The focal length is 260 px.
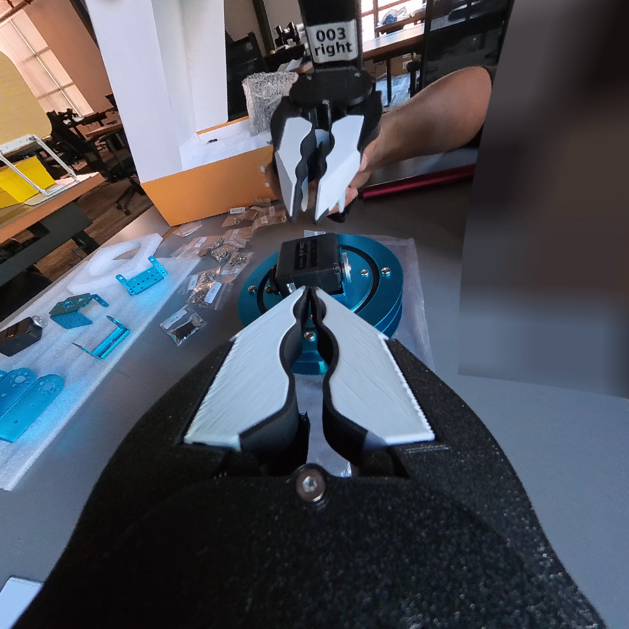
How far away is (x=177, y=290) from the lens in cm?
36.4

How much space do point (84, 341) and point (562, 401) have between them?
476 mm

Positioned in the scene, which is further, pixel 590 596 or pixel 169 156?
pixel 169 156

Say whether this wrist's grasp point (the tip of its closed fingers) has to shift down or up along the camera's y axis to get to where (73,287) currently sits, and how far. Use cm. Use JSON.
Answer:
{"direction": "up", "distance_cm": 2.7}

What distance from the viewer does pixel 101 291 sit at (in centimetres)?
40.3

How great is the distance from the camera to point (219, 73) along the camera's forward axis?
23.55 inches

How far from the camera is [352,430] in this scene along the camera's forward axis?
2.69 inches

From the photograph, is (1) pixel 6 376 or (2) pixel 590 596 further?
(1) pixel 6 376

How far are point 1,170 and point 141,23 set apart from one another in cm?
117.6

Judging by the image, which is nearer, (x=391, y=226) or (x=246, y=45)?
(x=391, y=226)

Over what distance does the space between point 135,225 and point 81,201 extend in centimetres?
509.0

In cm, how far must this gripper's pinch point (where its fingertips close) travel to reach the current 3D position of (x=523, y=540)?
12.4

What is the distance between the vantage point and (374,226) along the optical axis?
353mm

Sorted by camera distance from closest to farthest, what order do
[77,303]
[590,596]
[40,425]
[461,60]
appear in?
1. [590,596]
2. [40,425]
3. [77,303]
4. [461,60]

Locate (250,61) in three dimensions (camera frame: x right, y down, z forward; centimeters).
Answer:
(-42.4, -168.3, 175.7)

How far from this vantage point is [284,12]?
4607 mm

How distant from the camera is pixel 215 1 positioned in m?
0.519

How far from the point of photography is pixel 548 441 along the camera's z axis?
159 mm

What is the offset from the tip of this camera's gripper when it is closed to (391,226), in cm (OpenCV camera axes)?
(10.1, -10.1, 19.1)

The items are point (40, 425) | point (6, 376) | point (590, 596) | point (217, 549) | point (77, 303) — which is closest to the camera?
point (217, 549)

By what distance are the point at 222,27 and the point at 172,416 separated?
2.617 feet

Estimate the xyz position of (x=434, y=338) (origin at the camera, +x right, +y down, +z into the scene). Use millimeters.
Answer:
(101, 21, 222)

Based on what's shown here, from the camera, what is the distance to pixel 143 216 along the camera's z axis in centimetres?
60.9

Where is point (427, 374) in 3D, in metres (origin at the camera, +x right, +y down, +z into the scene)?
(0.035, 0.019, 0.082)

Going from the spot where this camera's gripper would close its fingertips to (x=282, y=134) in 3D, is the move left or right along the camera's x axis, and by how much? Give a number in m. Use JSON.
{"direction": "left", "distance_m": 0.026}

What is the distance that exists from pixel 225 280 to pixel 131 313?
130mm

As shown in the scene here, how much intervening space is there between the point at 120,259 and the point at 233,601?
561mm
